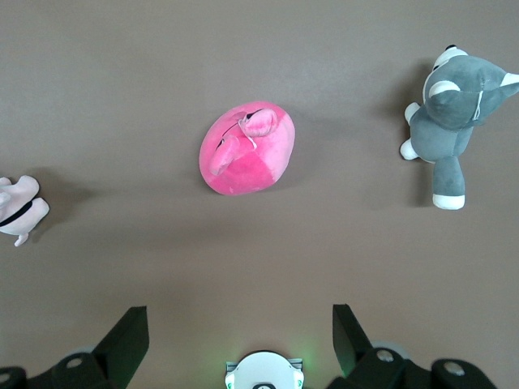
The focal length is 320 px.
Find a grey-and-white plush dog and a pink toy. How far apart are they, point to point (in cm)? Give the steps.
Grey-and-white plush dog: pixel (455, 113), depth ≈ 49.4 cm
Pink toy: pixel (247, 147), depth ≈ 48.7 cm
Offset across the image ≈ 33.4 cm
Depth offset = 49.4 - 48.7 = 0.7 cm
Total distance = √(offset across the image² + depth offset²) = √(33.4² + 0.7²) = 33.4 cm
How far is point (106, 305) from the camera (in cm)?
70.8
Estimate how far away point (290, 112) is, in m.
0.623
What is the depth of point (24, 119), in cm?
61.4
